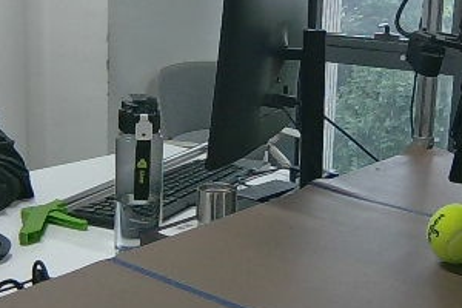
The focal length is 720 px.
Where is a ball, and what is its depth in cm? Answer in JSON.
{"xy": [455, 233], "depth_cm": 78.5}
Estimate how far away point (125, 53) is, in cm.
244.5
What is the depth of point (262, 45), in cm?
117.6
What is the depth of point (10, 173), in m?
1.264
